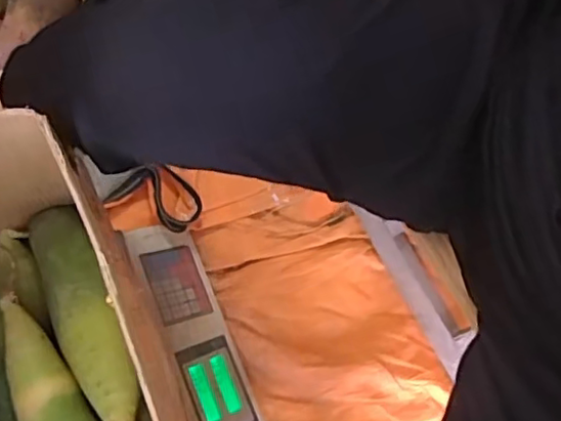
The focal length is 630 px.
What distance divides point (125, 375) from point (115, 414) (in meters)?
0.026

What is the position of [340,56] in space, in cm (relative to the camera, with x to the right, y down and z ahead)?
(3.4, -9.1, 36.2)

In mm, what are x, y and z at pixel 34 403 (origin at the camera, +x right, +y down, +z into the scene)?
(-172, 131, 434)

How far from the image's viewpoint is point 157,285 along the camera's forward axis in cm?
64.1

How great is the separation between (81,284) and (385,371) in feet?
1.178

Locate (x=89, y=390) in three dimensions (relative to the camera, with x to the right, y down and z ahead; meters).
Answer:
(-0.137, 0.126, 0.449)

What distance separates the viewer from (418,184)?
1.403ft

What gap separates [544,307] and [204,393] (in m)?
0.375

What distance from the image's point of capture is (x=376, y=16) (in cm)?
37.1

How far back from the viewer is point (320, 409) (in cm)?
69.8

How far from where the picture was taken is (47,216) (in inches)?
20.73

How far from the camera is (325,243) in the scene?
73.5 centimetres

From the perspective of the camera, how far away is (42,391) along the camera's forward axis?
438mm

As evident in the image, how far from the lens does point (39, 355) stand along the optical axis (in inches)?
17.74

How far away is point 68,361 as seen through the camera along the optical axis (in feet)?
1.521
